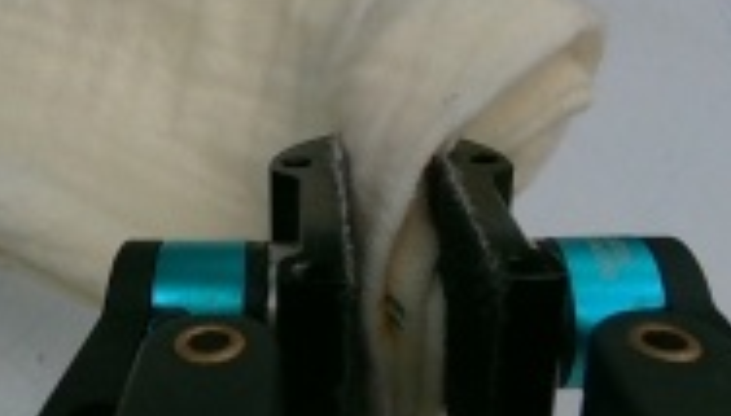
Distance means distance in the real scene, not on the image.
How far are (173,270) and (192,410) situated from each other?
0.079 ft

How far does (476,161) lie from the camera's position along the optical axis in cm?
10.0

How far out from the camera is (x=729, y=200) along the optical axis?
0.28m

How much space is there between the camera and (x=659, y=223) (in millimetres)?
273

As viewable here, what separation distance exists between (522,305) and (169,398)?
1.28 inches

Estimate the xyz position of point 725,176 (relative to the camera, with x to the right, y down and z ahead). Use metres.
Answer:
(0.117, -0.011, 0.288)

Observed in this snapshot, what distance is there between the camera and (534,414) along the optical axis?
0.263 feet

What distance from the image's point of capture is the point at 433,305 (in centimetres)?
9.6

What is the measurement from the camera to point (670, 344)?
7.2 cm

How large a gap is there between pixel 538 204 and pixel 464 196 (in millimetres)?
189

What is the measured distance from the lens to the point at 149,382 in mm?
62

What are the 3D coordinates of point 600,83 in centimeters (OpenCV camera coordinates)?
(8.4, -4.5, 31.1)

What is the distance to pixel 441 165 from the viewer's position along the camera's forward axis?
0.325ft

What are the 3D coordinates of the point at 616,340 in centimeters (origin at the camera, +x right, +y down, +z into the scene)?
(2.0, 1.1, 7.0)

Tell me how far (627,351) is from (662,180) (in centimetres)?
22.9

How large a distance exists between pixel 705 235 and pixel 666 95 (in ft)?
0.20

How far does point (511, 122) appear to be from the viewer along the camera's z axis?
0.12 metres
